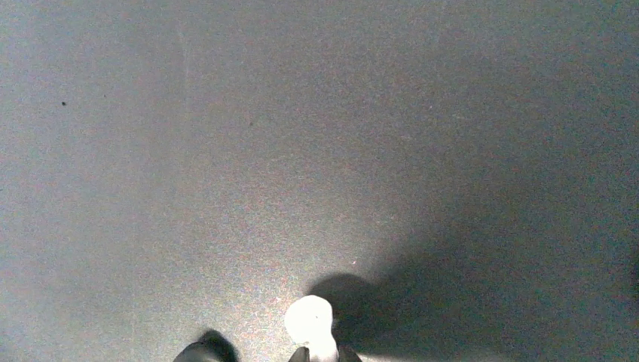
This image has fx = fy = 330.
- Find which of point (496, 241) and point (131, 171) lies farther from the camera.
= point (131, 171)
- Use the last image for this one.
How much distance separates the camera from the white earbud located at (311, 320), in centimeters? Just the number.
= 11.5
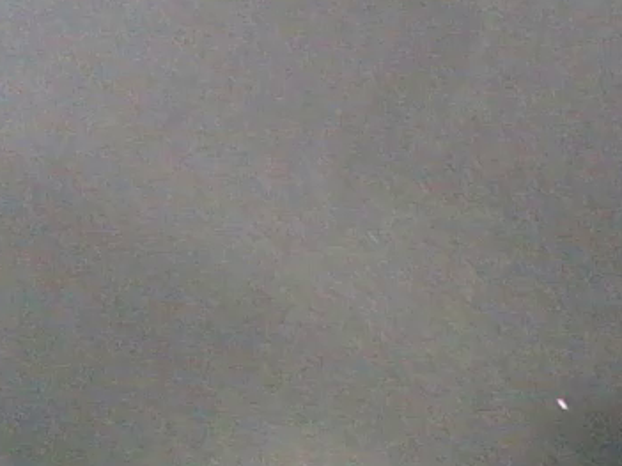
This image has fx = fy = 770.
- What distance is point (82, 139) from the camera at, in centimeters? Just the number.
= 25.1
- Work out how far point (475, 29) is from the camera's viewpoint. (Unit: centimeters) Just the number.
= 21.7
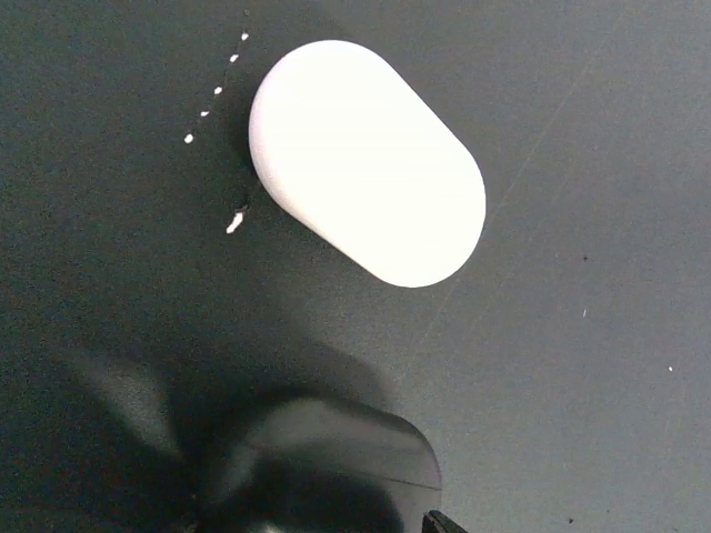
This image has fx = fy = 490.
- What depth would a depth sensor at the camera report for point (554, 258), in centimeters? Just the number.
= 18.5
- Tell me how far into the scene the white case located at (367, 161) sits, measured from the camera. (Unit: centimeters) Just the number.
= 10.3
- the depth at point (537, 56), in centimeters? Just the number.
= 16.9
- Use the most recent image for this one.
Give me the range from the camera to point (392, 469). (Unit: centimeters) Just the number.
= 10.8
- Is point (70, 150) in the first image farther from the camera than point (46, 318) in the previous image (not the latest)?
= No
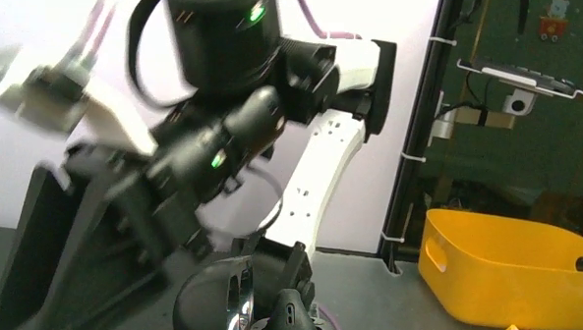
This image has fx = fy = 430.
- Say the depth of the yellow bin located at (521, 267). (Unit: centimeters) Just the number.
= 58.6
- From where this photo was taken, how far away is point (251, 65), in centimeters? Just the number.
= 24.6
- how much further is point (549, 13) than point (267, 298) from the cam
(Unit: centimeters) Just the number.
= 193.0
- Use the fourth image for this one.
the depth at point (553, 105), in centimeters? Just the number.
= 248.6
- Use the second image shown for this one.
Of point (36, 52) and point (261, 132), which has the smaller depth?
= point (261, 132)
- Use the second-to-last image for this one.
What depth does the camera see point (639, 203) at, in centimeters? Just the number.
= 22.1
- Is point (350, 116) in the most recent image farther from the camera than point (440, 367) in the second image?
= Yes
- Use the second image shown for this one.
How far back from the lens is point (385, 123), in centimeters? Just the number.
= 21.8
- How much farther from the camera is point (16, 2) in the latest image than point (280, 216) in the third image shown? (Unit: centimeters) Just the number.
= 51.3
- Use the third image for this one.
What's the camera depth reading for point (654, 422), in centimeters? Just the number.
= 25.0
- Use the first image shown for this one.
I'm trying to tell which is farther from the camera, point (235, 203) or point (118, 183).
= point (118, 183)
